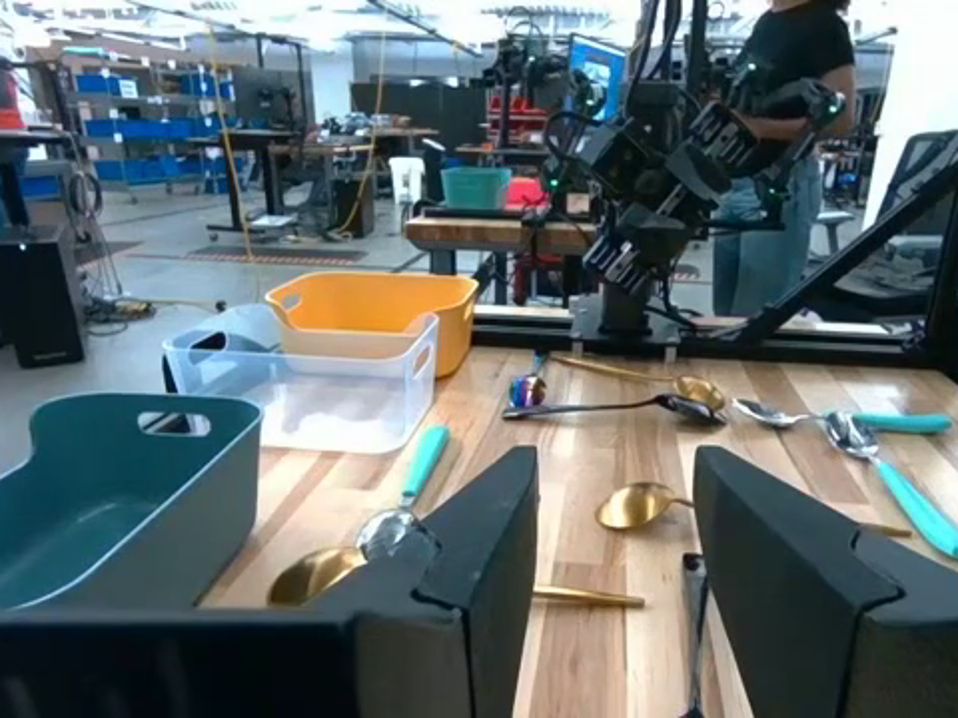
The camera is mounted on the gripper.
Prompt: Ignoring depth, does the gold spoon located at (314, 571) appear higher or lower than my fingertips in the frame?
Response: Lower.

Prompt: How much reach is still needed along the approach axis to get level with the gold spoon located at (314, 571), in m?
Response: Around 0.212 m.

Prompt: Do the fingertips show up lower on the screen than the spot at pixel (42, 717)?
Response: Nope.

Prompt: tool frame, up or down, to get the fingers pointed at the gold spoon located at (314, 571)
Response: Down.

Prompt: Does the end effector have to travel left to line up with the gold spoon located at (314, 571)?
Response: Yep.

